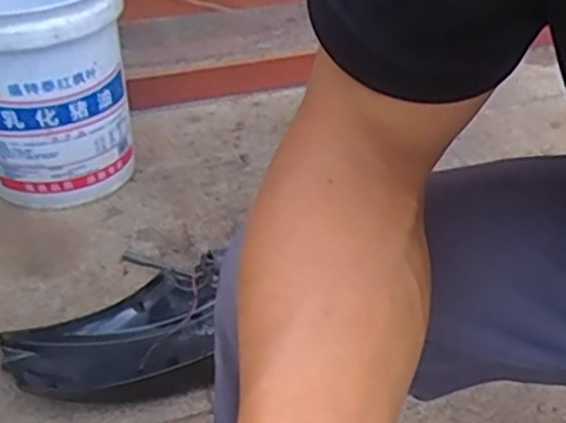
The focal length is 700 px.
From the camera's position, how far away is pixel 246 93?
1.50 metres

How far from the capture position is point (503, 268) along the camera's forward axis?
41.6 centimetres

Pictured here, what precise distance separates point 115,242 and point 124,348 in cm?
23.0

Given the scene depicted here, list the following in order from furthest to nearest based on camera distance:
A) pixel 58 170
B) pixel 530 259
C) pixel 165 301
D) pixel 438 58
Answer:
pixel 58 170, pixel 165 301, pixel 530 259, pixel 438 58

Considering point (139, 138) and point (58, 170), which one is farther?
point (139, 138)

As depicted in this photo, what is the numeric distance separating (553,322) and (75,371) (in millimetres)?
662

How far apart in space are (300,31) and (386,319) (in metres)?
1.31

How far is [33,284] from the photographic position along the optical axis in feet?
3.38

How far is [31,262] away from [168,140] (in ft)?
1.37

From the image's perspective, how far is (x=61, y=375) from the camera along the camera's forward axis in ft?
2.93

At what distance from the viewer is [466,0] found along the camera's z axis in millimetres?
254

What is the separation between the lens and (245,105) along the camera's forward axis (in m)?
1.47

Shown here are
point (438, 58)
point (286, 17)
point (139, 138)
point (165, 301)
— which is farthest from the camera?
point (286, 17)

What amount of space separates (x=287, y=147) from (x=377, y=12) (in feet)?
0.28

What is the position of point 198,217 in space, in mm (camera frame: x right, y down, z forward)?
(-139, 14, 1185)

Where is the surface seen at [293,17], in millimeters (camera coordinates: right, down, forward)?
(26, -410, 1591)

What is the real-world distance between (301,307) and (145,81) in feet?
3.83

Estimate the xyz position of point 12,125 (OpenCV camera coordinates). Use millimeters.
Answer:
(-403, -124, 1103)

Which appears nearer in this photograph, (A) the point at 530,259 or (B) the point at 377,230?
(B) the point at 377,230

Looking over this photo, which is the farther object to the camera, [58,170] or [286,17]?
[286,17]

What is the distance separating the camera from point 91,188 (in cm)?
120.2

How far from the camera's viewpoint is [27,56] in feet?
3.39

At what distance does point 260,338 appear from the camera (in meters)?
0.29
